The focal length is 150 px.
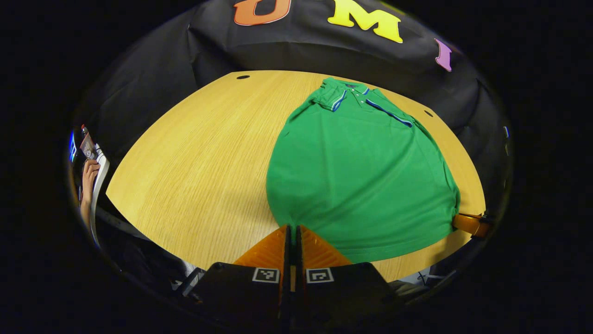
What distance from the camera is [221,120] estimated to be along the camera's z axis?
26.3 centimetres

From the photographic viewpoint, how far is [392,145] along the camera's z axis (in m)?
0.234

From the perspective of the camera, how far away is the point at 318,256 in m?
0.089

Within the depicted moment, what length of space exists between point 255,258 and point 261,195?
0.095 metres

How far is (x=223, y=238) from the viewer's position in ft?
0.438

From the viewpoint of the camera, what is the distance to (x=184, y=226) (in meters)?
0.133

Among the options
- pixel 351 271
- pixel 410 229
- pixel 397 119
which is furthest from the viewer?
pixel 397 119

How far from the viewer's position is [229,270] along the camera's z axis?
0.198ft

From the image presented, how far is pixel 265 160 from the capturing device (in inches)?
8.02

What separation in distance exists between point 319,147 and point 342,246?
0.514 ft

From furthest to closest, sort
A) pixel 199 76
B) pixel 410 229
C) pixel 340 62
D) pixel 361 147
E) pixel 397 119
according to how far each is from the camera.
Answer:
pixel 199 76 > pixel 340 62 > pixel 397 119 > pixel 361 147 > pixel 410 229

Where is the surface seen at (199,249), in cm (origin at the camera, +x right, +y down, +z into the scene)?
(-11.0, 10.4, 12.0)

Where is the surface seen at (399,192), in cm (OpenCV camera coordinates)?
(14.9, 3.8, 17.3)

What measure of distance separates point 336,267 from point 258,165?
167 mm

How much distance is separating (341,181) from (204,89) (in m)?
0.583

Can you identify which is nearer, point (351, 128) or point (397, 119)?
point (351, 128)

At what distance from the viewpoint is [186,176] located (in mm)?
177

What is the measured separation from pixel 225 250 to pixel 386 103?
21.58 inches

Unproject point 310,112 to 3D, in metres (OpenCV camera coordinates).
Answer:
(0.030, -0.129, 0.278)

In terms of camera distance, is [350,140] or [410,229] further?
[350,140]

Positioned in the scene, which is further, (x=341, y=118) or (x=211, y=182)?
(x=341, y=118)

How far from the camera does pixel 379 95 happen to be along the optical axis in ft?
1.312
